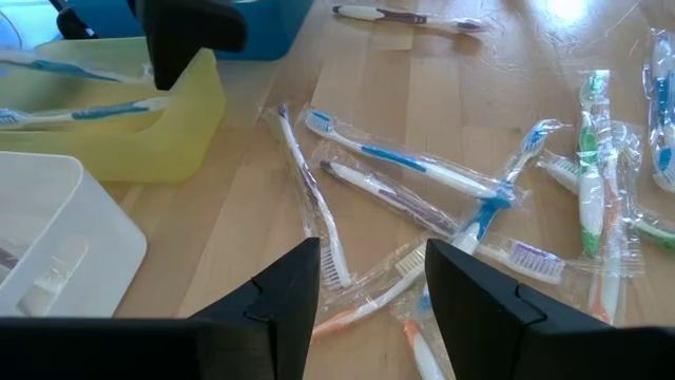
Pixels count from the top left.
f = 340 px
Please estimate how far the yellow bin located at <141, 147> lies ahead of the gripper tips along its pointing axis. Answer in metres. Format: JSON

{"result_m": 0.151}

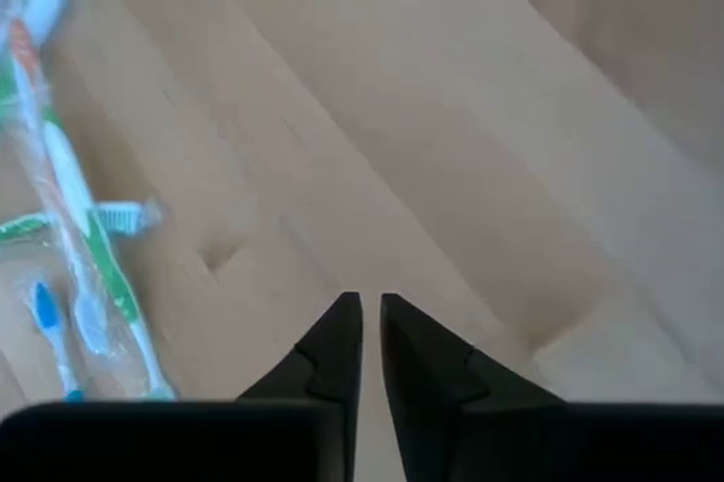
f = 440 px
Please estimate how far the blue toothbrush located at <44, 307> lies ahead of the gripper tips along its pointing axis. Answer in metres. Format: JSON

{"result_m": 0.106}

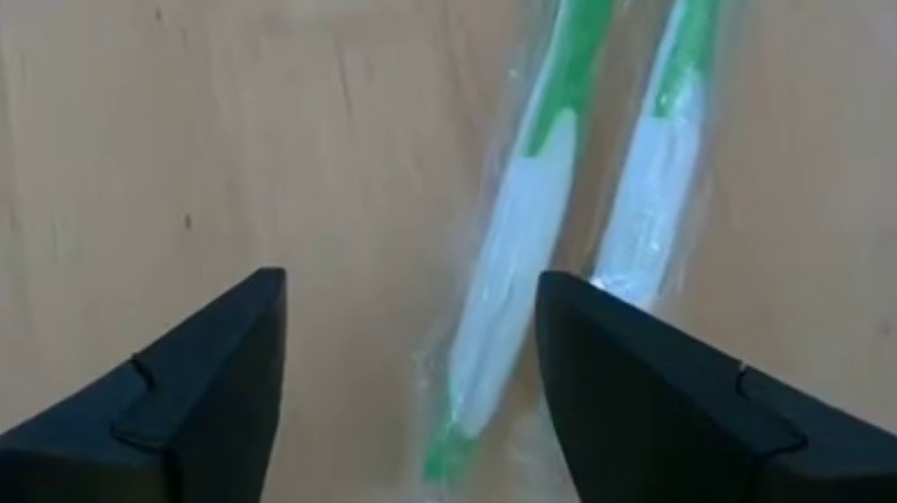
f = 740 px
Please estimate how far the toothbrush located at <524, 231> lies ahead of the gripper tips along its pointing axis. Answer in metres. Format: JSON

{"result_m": 0.032}

